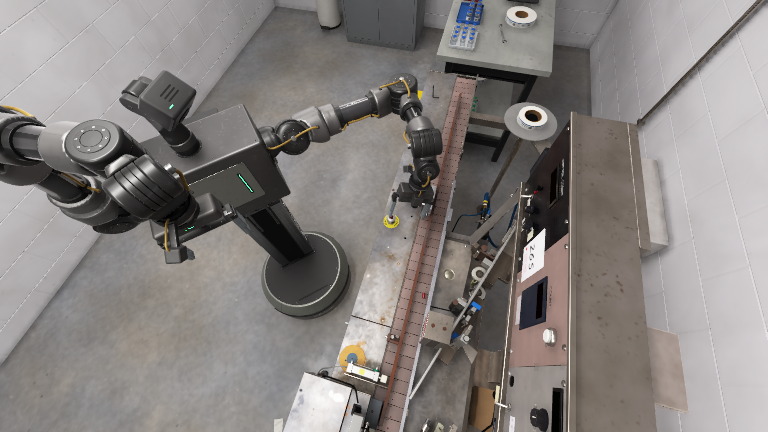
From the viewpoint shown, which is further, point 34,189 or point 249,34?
point 249,34

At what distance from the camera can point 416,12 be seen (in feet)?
9.316

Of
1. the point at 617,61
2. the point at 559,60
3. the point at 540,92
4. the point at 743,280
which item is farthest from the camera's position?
the point at 559,60

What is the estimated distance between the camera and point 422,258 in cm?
119.1

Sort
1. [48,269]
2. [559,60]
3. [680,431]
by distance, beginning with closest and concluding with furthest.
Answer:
[680,431] < [48,269] < [559,60]

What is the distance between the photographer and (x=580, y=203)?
22.16 inches

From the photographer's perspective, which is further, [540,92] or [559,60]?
[559,60]

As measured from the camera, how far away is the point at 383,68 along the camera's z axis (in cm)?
309.0

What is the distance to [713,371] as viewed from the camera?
1.150m

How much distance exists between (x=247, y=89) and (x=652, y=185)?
3.314 metres

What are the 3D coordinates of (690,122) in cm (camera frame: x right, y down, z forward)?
(156.9, -47.9, 155.4)

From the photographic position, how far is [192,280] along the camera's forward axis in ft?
7.005

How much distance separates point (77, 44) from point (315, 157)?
1621mm

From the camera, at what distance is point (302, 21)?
3.508 metres

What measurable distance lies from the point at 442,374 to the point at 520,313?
1.564 ft

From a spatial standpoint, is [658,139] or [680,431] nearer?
[680,431]

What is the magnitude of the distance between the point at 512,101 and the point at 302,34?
2.387m

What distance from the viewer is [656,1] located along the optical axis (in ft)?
6.956

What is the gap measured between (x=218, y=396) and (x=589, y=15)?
14.112 ft

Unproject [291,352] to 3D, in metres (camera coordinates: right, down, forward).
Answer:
(-0.579, 0.855, 1.901)

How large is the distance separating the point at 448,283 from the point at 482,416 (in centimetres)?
46.4

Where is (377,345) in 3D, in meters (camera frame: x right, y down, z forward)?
(-0.023, 0.458, 1.073)

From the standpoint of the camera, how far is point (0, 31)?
5.235ft
